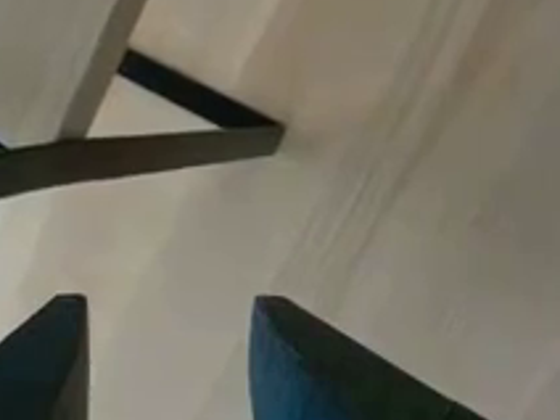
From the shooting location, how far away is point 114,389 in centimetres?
32.7

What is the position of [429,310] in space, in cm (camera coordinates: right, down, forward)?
(4.6, 3.2, 29.3)

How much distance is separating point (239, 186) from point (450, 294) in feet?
0.26

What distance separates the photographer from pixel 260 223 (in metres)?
0.31

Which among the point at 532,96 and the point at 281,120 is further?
the point at 281,120

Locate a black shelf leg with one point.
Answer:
[43,167]

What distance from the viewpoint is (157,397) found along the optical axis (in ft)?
1.05

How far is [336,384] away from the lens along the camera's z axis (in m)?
0.08

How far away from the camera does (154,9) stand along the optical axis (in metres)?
0.32

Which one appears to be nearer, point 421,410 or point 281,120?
point 421,410

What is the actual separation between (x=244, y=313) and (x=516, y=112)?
112 millimetres

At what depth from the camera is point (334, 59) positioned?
0.30 meters

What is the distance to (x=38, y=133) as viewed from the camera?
166 millimetres

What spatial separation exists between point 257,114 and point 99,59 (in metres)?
0.14

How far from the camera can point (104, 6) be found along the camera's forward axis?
161mm

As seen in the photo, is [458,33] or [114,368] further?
[114,368]

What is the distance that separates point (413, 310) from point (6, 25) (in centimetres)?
17.5

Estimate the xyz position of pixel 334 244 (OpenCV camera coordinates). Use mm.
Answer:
(17, 12, 301)
